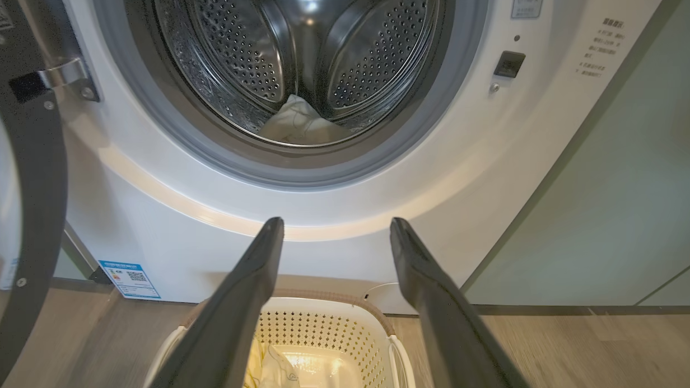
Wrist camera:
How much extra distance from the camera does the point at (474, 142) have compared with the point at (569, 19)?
0.087 metres

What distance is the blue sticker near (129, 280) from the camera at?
0.446 metres

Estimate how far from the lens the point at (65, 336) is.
0.445 metres

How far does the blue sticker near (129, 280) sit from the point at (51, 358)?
0.183 metres

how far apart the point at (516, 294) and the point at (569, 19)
0.448 metres

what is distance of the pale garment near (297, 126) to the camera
0.459 metres

